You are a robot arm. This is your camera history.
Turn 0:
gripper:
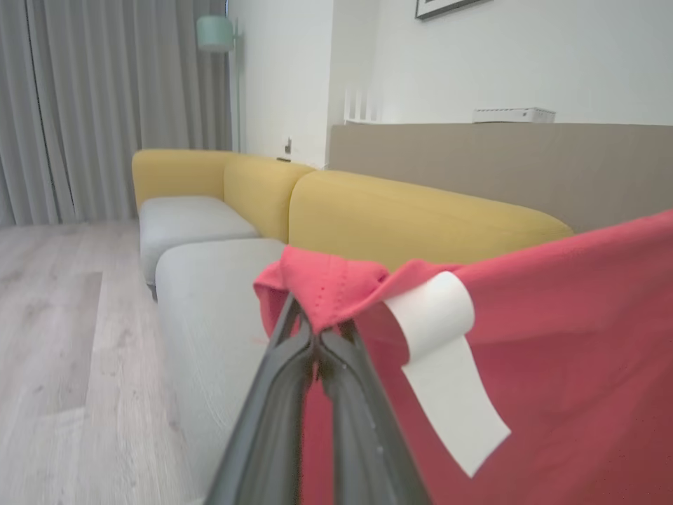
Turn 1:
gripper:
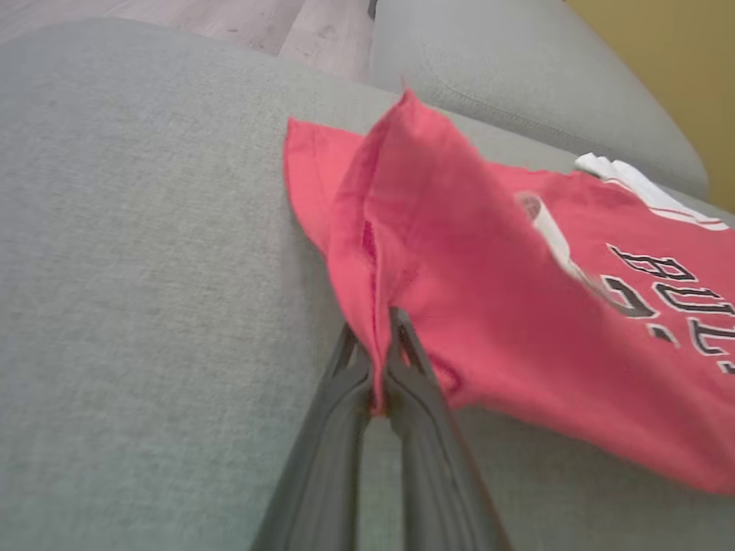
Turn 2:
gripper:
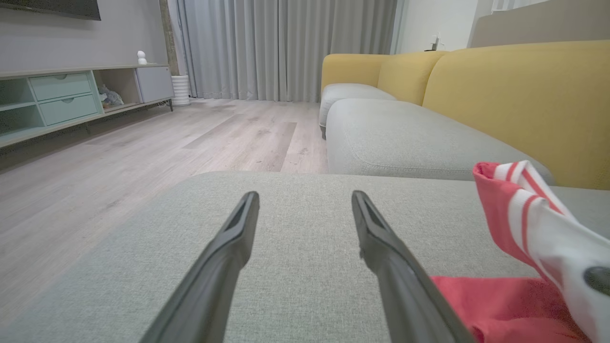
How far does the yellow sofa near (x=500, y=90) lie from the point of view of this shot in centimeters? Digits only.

84.6

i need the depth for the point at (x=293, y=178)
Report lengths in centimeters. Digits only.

41.4

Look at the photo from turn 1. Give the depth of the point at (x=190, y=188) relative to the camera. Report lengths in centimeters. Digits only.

20.2

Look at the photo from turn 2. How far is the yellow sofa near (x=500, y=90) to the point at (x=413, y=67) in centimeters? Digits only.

93.2

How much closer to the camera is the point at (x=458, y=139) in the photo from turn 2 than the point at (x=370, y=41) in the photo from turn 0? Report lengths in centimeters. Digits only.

114.4

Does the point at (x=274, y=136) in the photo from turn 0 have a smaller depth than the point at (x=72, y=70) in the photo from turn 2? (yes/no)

No

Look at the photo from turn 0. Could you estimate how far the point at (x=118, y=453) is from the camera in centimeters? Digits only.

82.9

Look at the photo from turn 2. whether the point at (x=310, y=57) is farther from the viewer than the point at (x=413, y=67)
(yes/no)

Yes

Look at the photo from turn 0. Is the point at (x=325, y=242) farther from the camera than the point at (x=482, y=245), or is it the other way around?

point at (x=325, y=242)

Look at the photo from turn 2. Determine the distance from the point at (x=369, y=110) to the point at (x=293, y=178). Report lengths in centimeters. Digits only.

79.4

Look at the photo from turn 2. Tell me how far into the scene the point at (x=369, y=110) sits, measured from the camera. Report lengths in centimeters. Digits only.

106.7

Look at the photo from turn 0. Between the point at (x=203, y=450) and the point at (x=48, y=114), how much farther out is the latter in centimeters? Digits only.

203.8

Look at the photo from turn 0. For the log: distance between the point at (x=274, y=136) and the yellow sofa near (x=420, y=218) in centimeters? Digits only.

182.3

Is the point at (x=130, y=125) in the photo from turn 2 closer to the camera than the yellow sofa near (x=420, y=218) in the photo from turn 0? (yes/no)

No

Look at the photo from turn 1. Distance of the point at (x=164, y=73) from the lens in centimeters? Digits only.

27.0

